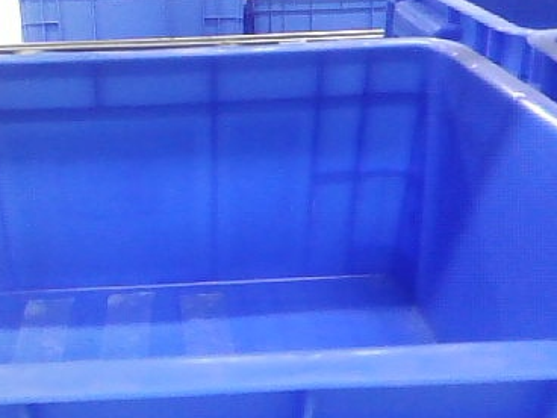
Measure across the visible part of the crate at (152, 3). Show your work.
Physical size ≈ 36.3 cm
Edges: (21, 9), (243, 2)
Size in the image = √((243 - 21)² + (9 - 2)²) = 222 px
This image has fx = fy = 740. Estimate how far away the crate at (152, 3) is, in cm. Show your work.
Distance from the camera = focal length · physical size / size in the image = 740 · 36.3 / 222 = 121.0 cm
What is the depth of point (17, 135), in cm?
44.2
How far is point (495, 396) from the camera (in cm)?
17.7
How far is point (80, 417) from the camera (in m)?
0.17
